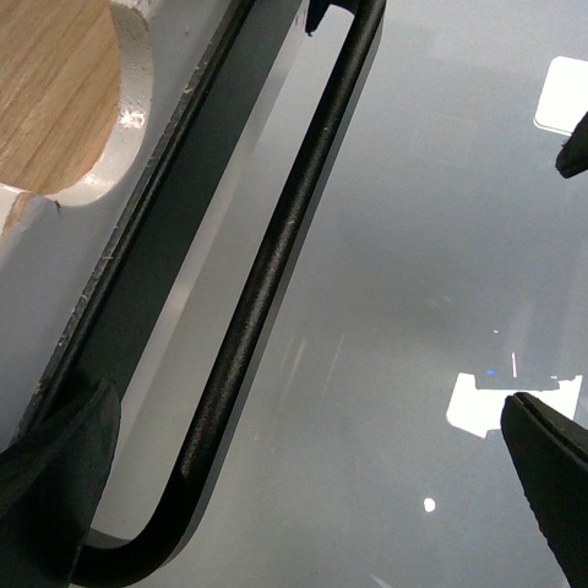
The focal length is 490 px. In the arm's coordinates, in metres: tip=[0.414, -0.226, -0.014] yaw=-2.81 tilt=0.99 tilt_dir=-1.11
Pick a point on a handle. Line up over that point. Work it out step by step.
Handle: at (263, 282)
Spot straight below the gripper: (334, 482)
Gap right in the image ≈ -0.007 m
Gap up in the image ≈ 0.022 m
Image right, in the arm's axes = (cos(yaw), sin(yaw)) = (cos(-2.81), sin(-2.81)) = (-0.946, -0.326)
Image up, in the arm's axes = (-sin(yaw), cos(yaw)) = (0.326, -0.946)
Move = gap right × image right + gap up × image up = -0.007 × (-0.946, -0.326) + 0.022 × (0.326, -0.946) = (0.014, -0.019) m
New position = tip + move = (0.414, -0.226) + (0.014, -0.019) = (0.428, -0.245) m
Distance to move = √(0.014² + (-0.019)²) = 0.024 m
Lined up before the move (within 0.02 m)? 0.024 ≥ 0.02, so no
